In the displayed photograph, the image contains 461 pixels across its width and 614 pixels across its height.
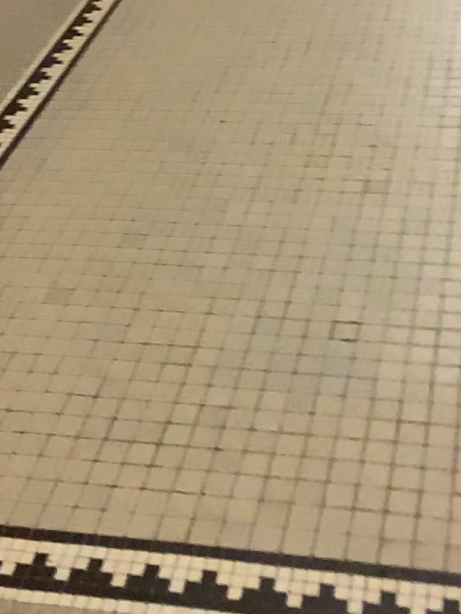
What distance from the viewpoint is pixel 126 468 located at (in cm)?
178

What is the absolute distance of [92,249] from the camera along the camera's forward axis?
7.30ft

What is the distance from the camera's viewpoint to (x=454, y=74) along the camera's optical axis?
262cm

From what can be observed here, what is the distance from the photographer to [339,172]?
2343 millimetres

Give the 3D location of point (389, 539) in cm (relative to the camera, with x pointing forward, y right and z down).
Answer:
(162, 22, 31)

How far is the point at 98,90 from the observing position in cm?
274

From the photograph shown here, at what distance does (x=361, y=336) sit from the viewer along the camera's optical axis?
1.95m

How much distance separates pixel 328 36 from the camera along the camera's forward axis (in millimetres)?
2851

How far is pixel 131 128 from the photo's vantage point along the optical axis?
257cm

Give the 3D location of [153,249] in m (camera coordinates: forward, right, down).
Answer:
(2.21, -0.15, -0.11)

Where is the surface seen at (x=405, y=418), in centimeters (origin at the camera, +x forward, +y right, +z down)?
(180, 27, 17)

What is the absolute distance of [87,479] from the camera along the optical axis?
1767 mm
